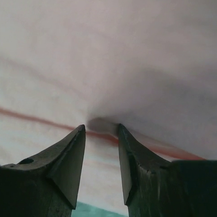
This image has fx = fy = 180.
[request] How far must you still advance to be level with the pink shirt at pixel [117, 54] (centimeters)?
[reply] 2.7 centimeters along the approach axis.
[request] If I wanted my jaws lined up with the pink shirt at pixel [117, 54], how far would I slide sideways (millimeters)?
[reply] It's 12 millimeters right.
